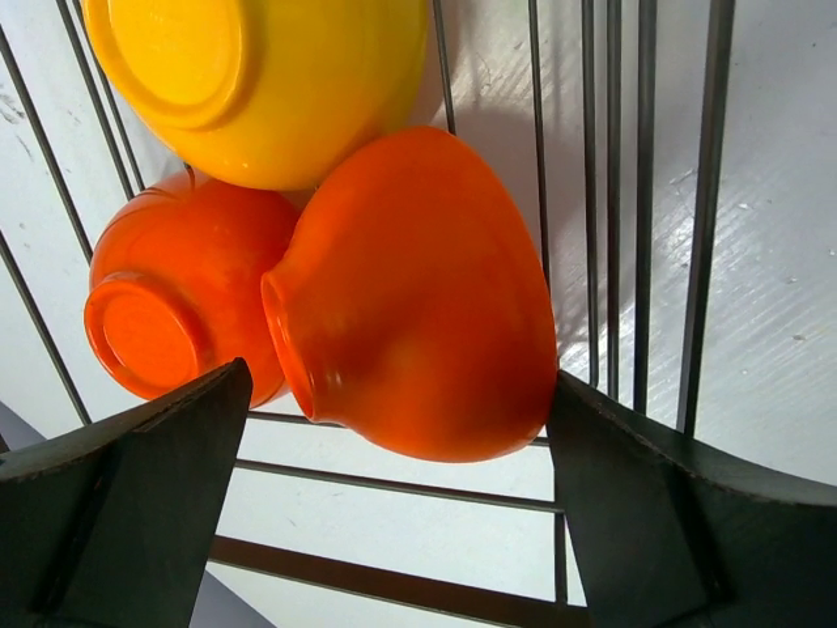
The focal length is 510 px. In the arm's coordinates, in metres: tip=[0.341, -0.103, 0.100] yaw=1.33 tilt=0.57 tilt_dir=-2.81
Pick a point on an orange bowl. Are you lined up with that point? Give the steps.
Orange bowl: at (408, 308)
Spot straight below the gripper: (396, 378)
Gap right in the picture ≈ 0.006 m
Gap up in the picture ≈ 0.025 m
Picture right, in the arm's axes = (cos(yaw), sin(yaw)) = (cos(1.33), sin(1.33)) = (0.238, 0.971)
Picture up, in the arm's axes = (-sin(yaw), cos(yaw)) = (-0.971, 0.238)
Move = gap right × picture right + gap up × picture up = 0.006 × (0.238, 0.971) + 0.025 × (-0.971, 0.238) = (-0.023, 0.012) m
New position = tip + move = (0.341, -0.103) + (-0.023, 0.012) = (0.318, -0.091) m
Length of the move = √((-0.023)² + 0.012²) = 0.026 m
Lined up (within 0.02 m)? 0.026 ≥ 0.02, so no
